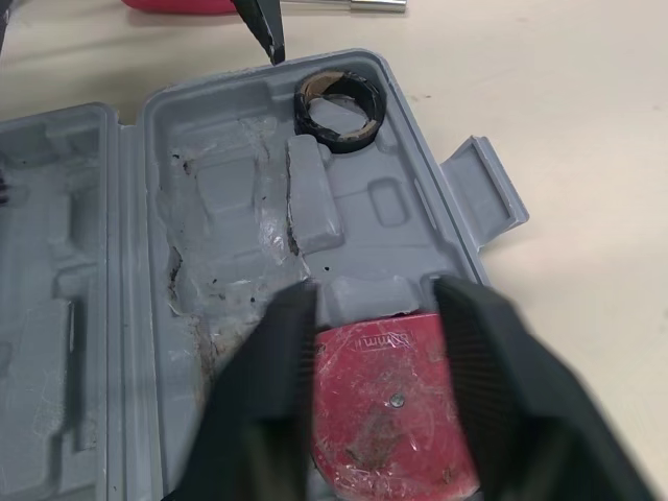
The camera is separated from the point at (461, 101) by twenty-one centimetres.
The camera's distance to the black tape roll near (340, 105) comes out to twenty centimetres.
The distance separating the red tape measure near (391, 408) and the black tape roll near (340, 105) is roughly fourteen centimetres.
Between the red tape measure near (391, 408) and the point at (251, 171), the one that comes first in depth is the red tape measure near (391, 408).
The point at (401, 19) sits twenty-five centimetres from the camera.
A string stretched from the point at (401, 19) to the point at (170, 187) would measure seventeen centimetres.
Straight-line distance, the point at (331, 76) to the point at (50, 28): twenty centimetres.
